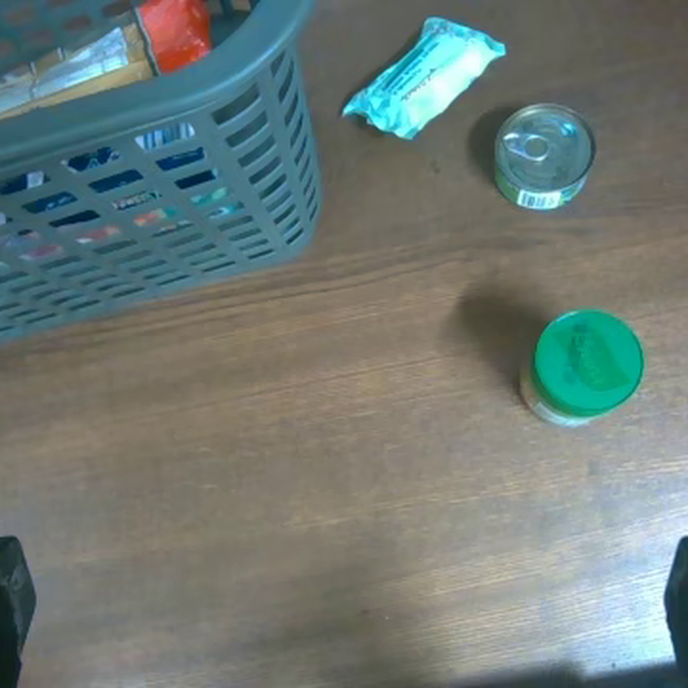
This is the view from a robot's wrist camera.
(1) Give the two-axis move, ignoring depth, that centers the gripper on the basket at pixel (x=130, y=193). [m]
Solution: Left 0.114m / up 0.009m.
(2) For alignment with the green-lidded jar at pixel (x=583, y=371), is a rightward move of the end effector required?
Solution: Yes.
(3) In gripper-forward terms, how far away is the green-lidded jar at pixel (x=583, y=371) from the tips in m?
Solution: About 0.270m.
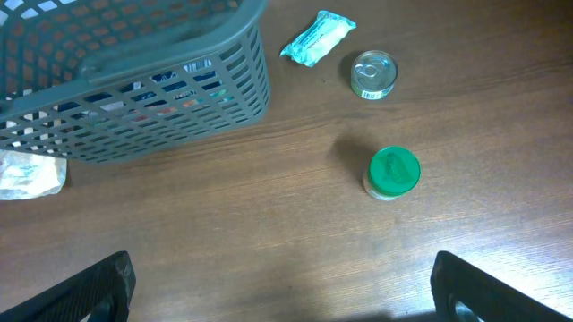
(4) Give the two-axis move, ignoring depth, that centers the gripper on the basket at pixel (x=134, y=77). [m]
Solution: Left 0.128m / up 0.033m.
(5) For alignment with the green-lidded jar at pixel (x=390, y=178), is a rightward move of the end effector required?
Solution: Yes.
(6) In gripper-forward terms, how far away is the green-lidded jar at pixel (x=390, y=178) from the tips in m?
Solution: About 0.269m.
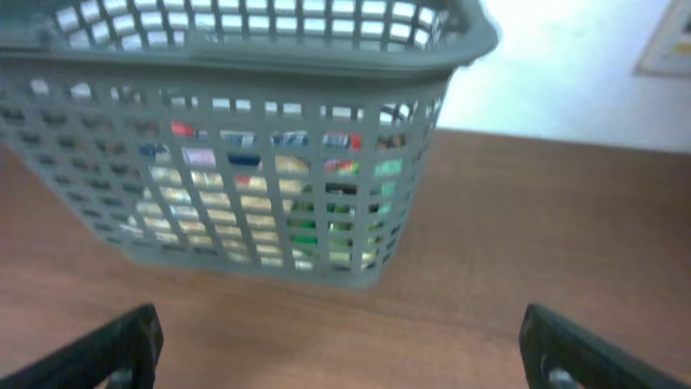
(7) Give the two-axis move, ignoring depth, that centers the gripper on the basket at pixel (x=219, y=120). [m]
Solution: Left 0.083m / up 0.019m.
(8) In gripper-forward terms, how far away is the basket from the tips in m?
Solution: About 0.160m.
